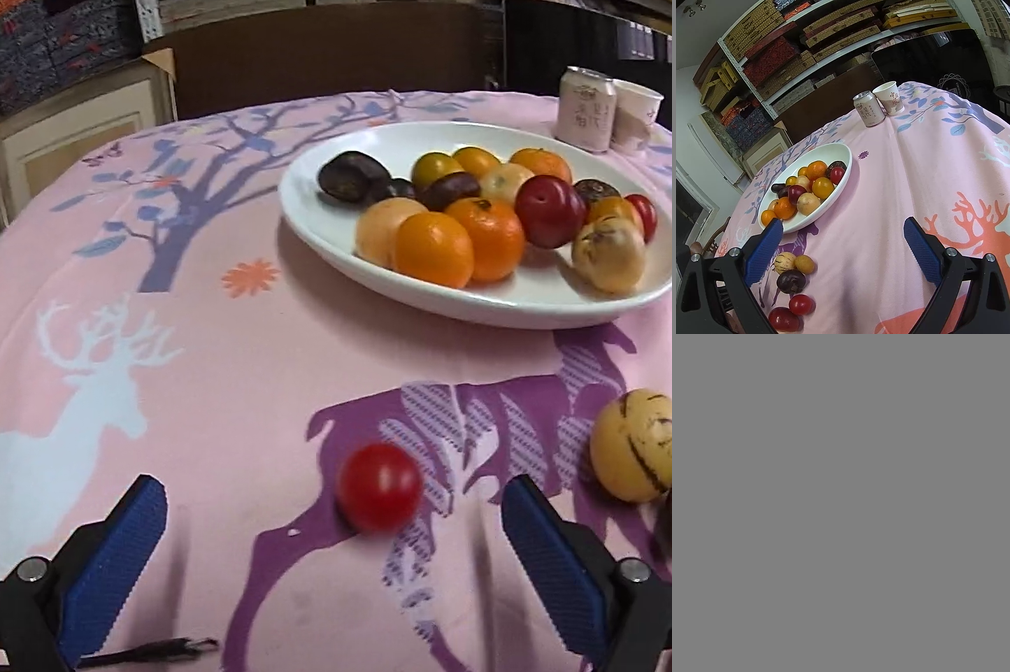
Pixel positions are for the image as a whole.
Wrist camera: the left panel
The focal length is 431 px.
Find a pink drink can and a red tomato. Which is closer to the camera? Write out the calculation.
Pink drink can: pixel (585, 109), depth ≈ 33.3 cm
Red tomato: pixel (379, 488), depth ≈ 12.6 cm
Compare the depths: 12.6 < 33.3
Closer: red tomato
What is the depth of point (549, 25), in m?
1.782
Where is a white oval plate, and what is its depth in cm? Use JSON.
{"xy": [485, 304], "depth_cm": 15.4}
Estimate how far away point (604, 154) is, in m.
0.365
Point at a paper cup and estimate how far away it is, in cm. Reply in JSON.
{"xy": [634, 117], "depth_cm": 33.1}
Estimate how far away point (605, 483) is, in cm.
12.7
